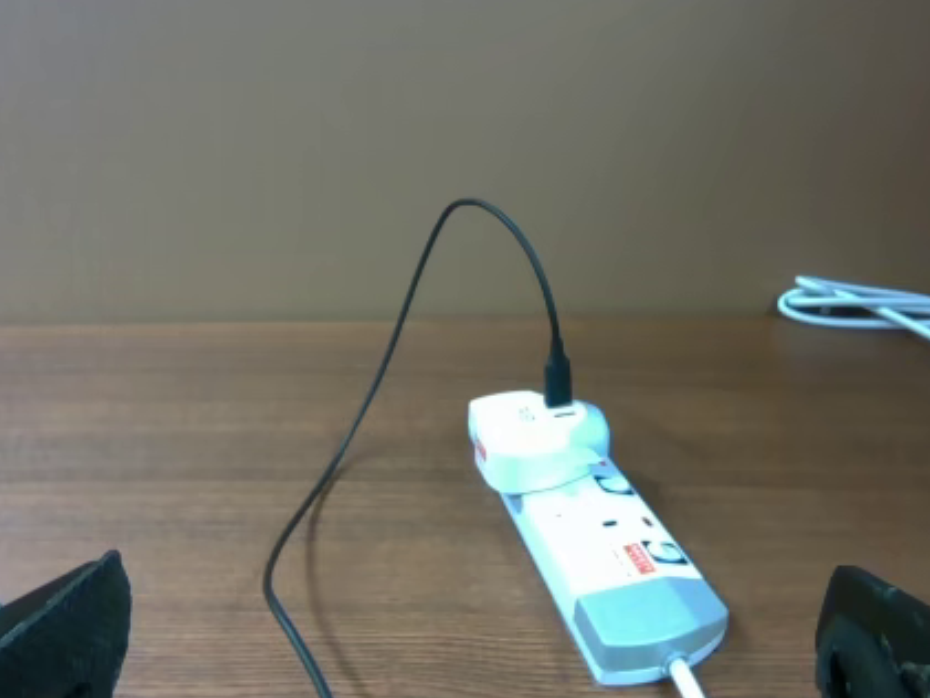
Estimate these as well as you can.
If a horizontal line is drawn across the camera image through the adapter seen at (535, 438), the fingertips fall below it.
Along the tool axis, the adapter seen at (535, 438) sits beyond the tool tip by 24cm.
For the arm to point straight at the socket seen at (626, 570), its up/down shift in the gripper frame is 16cm down.
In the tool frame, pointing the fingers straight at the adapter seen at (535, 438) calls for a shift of 3cm right and 13cm down.
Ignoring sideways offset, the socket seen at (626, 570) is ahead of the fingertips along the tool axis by 18cm.
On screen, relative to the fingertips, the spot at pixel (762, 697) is lower.
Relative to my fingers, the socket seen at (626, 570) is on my right.
